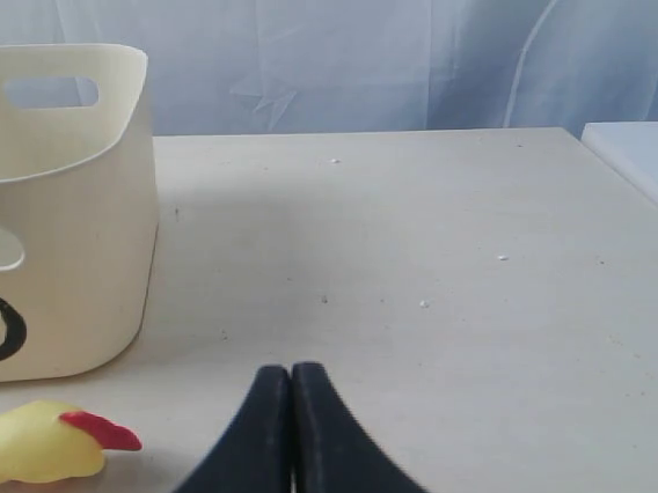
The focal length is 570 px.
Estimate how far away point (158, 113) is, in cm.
77.4
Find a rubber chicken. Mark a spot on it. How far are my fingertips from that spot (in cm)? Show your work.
Where the fingertips would meet: at (293, 412), depth ≈ 12.0 cm
Rubber chicken: at (44, 440), depth ≈ 27.6 cm
Forward = object depth - fingertip depth = 27.6 - 12.0 = 15.6 cm
Right of the fingertips ≈ -11.7 cm
Down from the fingertips ≈ 5.7 cm
Total distance = sqrt(forward^2 + right^2 + down^2) = sqrt(15.6^2 + (-11.7)^2 + 5.7^2) = 20.3 cm
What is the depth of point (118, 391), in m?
0.35
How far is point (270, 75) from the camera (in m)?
0.75
